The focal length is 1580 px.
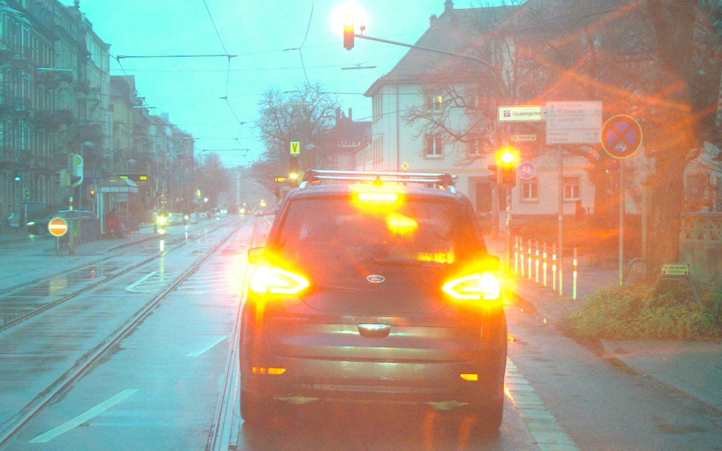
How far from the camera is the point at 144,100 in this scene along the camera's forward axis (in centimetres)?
5237

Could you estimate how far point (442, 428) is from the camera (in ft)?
34.5

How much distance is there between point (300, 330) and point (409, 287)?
30.0 inches

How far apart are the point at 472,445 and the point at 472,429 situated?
4.2 inches

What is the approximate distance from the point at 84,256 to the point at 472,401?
141 feet

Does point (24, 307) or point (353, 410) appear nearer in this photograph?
point (353, 410)

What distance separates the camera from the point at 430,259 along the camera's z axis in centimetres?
1035

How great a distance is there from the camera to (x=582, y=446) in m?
10.9

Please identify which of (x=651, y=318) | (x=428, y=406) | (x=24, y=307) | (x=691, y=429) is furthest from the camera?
(x=24, y=307)

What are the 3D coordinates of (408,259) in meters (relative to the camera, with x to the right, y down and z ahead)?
(0.31, 0.22, 10.36)

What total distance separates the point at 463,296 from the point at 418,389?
67cm

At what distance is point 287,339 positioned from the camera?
34.2 ft

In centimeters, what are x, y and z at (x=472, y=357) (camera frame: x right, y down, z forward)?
(72, 85, 1025)

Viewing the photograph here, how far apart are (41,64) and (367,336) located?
142ft

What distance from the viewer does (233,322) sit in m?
10.3

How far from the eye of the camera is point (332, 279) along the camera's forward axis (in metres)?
10.4

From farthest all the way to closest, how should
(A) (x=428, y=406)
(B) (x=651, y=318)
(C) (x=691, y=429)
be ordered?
1. (B) (x=651, y=318)
2. (C) (x=691, y=429)
3. (A) (x=428, y=406)

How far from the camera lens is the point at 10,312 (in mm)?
51693

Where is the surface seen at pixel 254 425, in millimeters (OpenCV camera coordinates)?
(-697, 1299, 10322)

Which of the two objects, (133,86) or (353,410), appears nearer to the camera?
(353,410)

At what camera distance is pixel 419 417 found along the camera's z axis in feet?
33.6

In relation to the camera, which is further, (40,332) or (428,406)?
(40,332)

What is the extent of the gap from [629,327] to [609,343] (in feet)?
1.17
